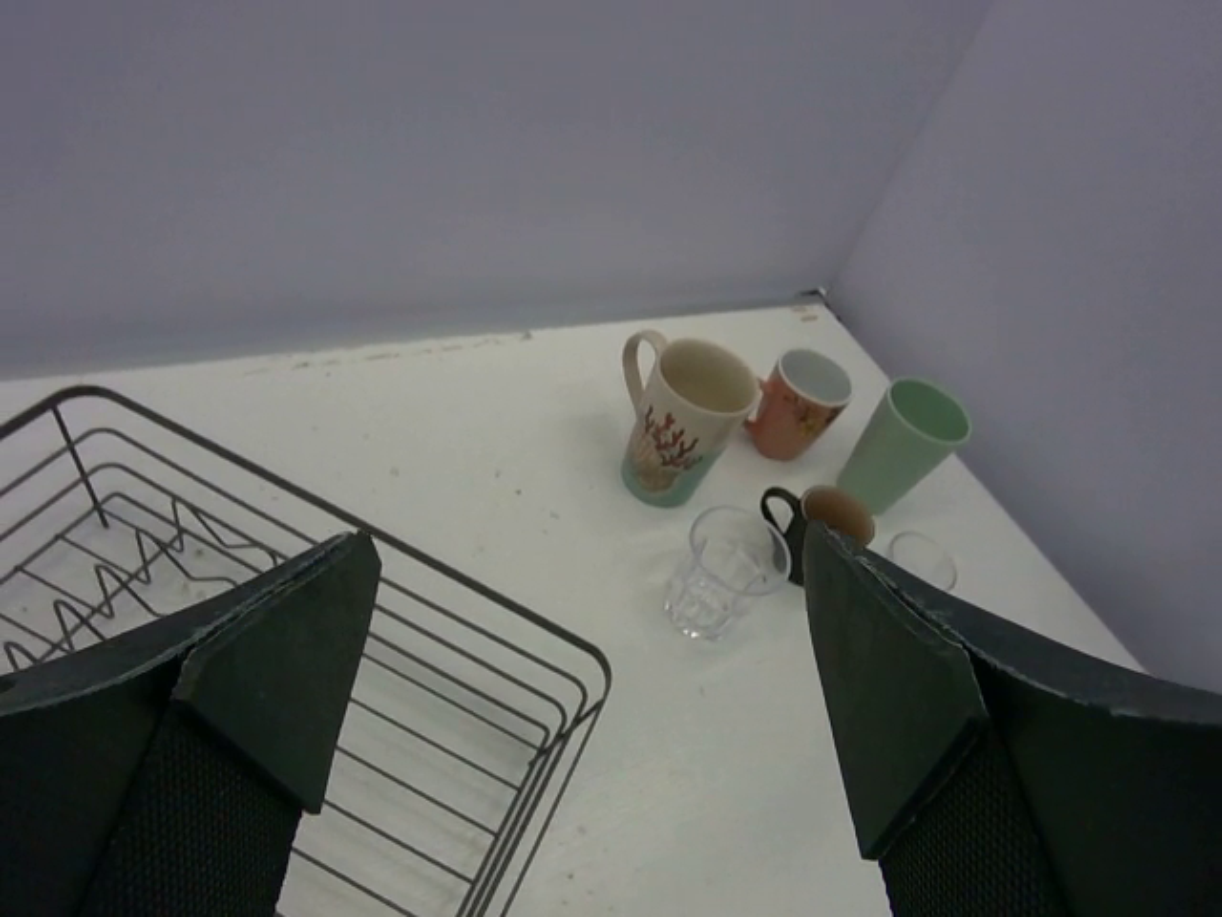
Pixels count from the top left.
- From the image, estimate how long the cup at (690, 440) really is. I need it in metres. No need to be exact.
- About 0.14 metres.
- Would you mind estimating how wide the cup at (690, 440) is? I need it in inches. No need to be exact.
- About 4 inches, judging by the image.
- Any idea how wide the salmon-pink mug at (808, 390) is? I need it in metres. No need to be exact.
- Around 0.07 metres, I'd say.
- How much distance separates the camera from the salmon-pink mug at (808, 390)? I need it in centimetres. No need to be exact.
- Looks like 76 centimetres.
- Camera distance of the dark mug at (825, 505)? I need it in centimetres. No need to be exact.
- About 66 centimetres.
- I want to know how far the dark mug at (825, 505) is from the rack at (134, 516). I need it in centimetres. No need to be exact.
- Estimated: 56 centimetres.
